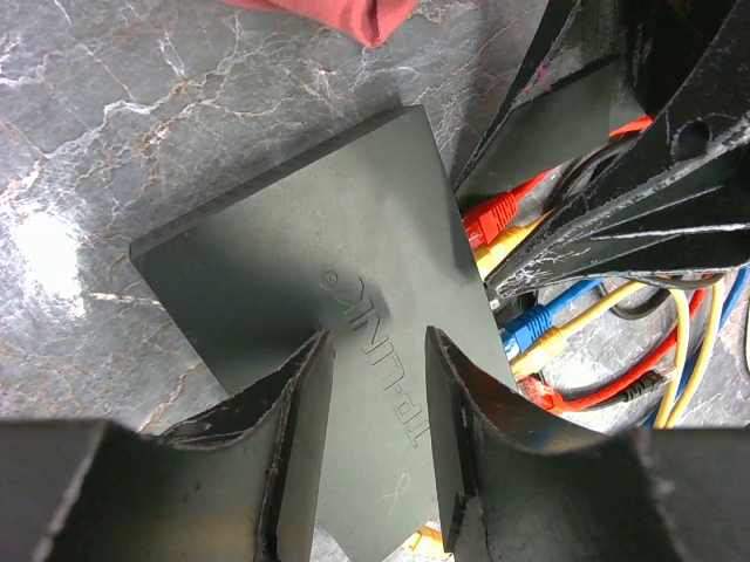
Project the fingertip-to-orange cloth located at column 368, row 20 vector onto the approach axis: how long is it in meters? Answer: 0.066m
